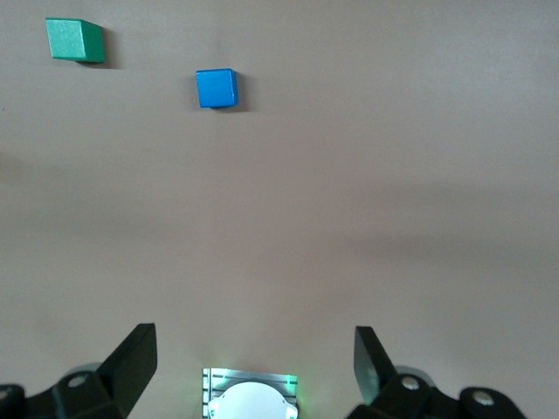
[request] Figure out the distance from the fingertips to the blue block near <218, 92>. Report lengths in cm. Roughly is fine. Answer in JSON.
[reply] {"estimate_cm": 39}
